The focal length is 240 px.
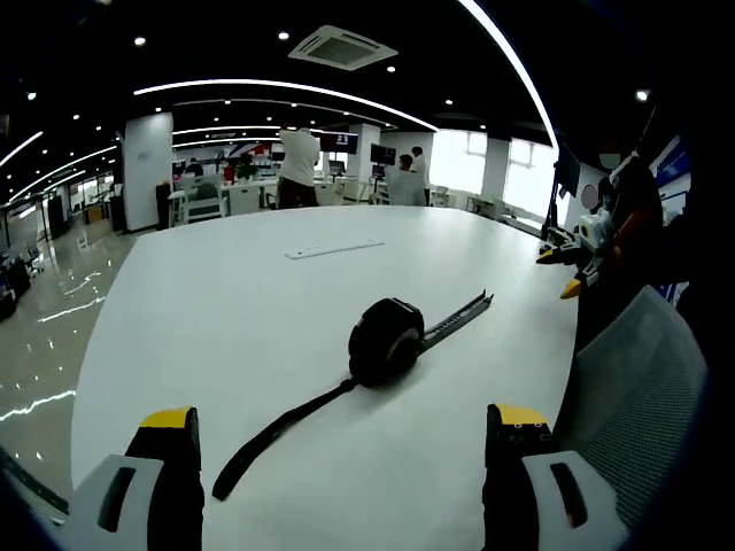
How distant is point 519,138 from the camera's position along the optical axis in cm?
369.8

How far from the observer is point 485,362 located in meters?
0.29

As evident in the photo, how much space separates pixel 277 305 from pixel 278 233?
16.10 inches

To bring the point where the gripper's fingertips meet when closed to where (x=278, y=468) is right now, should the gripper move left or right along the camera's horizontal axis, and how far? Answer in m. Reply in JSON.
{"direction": "left", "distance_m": 0.068}

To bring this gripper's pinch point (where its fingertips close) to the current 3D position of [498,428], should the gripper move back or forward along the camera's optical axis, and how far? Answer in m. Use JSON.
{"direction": "back", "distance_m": 0.041}

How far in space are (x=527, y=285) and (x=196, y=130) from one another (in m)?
7.06

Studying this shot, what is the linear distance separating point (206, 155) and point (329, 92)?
4065 mm

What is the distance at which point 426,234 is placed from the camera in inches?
34.26

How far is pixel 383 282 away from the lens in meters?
0.47

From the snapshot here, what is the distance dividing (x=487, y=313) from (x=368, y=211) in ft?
2.87

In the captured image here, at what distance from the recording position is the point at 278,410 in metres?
0.21

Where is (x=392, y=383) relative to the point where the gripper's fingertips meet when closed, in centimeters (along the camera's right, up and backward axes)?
(3.7, -4.6, -14.0)

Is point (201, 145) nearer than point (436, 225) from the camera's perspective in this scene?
No

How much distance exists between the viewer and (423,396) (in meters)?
0.24

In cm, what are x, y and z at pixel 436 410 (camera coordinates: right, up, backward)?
(8.6, -12.6, -22.4)

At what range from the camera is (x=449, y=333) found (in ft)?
1.11

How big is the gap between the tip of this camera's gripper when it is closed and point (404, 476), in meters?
0.12

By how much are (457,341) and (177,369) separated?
379 millimetres

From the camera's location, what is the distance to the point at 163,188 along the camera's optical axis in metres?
3.39

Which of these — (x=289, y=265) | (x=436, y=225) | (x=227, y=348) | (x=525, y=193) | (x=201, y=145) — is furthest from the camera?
(x=201, y=145)

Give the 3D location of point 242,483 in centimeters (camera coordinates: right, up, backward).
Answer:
(-9.2, -15.8, -13.5)

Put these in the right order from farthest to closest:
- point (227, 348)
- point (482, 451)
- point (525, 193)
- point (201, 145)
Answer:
point (201, 145)
point (525, 193)
point (227, 348)
point (482, 451)

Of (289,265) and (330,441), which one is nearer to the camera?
(330,441)

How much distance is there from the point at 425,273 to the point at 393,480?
1.461 feet

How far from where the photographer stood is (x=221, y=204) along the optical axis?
2480mm

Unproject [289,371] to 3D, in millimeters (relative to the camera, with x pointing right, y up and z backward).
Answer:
(-74, -91, -257)

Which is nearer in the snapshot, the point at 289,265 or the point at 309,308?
the point at 309,308
